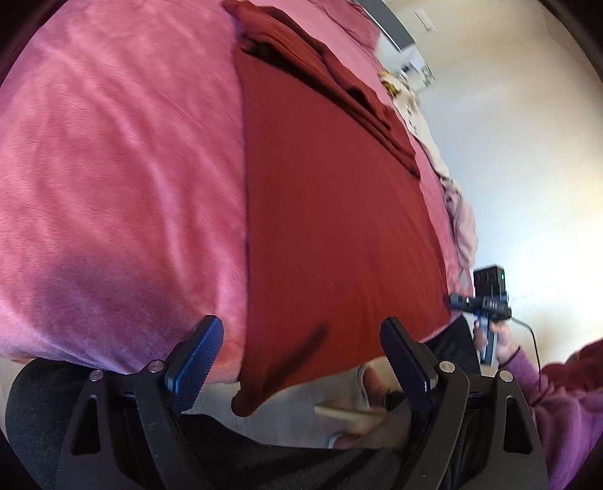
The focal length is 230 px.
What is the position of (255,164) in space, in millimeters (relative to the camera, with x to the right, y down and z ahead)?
(-34, -69, 164)

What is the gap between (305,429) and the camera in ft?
2.580

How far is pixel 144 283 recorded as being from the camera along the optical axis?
0.096 meters

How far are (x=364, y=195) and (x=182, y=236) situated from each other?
21.1 cm

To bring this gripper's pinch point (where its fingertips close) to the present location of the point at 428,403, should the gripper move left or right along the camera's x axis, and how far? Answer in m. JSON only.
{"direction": "right", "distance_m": 0.044}

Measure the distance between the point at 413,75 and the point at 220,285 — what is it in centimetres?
241.5

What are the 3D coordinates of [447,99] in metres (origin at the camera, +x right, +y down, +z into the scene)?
(1.363, -1.459, 1.474)

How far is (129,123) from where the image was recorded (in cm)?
9.8

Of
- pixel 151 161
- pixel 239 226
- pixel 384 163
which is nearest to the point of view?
pixel 151 161

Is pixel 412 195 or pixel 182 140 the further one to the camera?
pixel 412 195

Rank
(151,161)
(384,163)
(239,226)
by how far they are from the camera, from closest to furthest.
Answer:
1. (151,161)
2. (239,226)
3. (384,163)

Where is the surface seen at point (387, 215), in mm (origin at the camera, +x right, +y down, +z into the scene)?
(115, -54, 291)

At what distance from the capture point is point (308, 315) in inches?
6.56

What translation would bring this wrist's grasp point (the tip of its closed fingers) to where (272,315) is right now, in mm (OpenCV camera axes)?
(-18, 3, 15)

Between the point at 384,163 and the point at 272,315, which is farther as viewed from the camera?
the point at 384,163

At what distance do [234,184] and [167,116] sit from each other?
0.071 metres

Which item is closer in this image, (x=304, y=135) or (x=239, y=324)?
(x=239, y=324)

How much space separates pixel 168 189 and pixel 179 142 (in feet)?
0.119

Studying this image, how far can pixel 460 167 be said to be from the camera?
142.5cm

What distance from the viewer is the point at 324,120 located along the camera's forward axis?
0.805 ft

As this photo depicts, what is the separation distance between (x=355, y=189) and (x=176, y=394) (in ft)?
0.814

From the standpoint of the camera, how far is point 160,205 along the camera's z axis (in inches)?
4.25

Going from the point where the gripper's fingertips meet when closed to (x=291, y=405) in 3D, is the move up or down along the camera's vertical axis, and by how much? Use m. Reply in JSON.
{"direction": "down", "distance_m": 0.561}

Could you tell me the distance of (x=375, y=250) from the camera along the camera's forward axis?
0.822 ft

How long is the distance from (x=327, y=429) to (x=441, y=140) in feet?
7.251

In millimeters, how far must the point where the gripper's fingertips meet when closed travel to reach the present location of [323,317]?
51

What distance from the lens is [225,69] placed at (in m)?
0.159
